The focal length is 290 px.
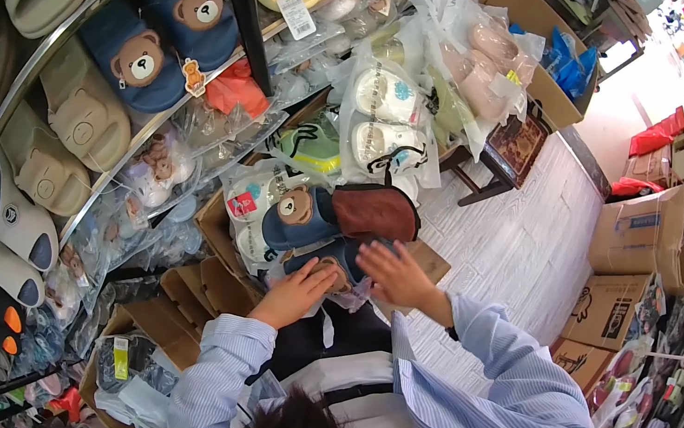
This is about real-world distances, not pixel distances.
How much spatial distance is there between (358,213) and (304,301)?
0.601 ft

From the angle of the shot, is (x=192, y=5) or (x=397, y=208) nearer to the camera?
(x=192, y=5)

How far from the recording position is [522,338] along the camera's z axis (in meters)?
0.333

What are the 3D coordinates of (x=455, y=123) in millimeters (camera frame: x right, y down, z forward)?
(287, -222, 651)

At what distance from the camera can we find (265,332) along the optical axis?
407 millimetres

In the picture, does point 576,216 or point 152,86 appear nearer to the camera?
point 152,86

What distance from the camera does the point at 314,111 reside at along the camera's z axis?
72.3cm

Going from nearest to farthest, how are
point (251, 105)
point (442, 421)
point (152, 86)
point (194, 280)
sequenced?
point (442, 421) < point (152, 86) < point (251, 105) < point (194, 280)

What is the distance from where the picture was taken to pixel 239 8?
0.298 meters

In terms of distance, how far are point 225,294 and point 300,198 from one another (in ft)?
2.276

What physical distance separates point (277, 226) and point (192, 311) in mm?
624

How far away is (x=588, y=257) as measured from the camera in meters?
1.474

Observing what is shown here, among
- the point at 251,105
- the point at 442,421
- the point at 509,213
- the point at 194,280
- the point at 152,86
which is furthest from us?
the point at 509,213

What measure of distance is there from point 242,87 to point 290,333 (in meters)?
0.651

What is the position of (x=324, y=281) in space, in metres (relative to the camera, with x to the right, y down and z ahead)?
(-0.030, 0.119, 0.496)

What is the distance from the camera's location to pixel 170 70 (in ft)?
1.109

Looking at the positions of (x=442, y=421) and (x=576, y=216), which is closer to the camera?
(x=442, y=421)

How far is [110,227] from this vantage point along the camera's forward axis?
503 mm

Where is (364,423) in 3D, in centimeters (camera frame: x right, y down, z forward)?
(2.1, 22.0, 23.7)

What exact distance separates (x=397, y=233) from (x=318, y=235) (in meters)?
0.150

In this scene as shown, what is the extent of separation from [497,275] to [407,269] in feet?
4.056

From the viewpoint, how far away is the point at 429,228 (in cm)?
138.8

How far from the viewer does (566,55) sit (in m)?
0.999
